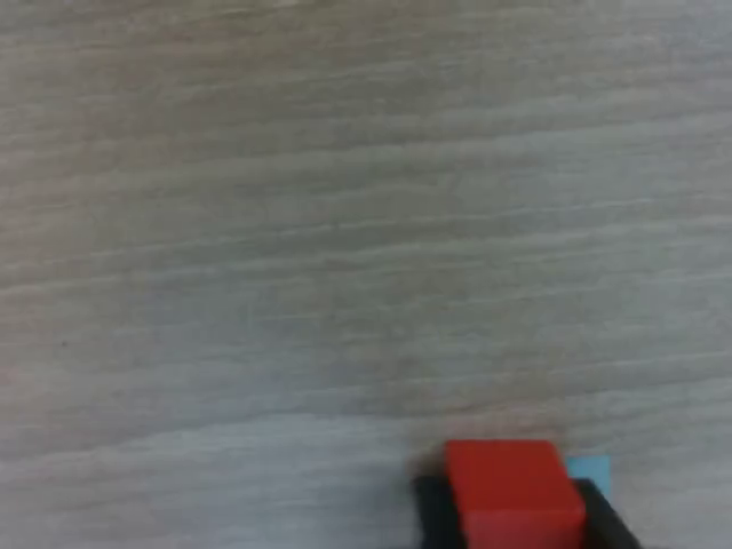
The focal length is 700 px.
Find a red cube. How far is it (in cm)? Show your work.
Position in the image: (519, 502)
Opposite edges: (454, 494), (578, 494)
Size in pixels = 578 - 454 = 124 px
Real size ≈ 2.5 cm
Depth = focal length × real size / size in pixels = 700 × 2.5 / 124 = 14.1 cm
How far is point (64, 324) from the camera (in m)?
0.151
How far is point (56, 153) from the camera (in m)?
0.139
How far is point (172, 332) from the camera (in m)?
0.152
